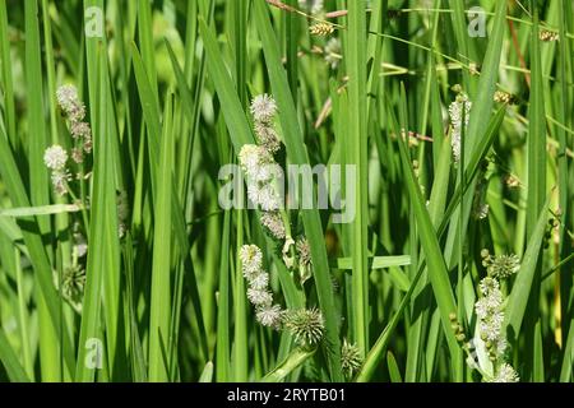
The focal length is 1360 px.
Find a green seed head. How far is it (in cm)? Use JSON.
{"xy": [350, 358], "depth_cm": 108.1}
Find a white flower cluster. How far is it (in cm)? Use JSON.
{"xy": [263, 162], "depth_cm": 102.8}
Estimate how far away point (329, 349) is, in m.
1.068
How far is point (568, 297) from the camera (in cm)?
116.4
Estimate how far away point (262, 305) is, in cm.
109.3
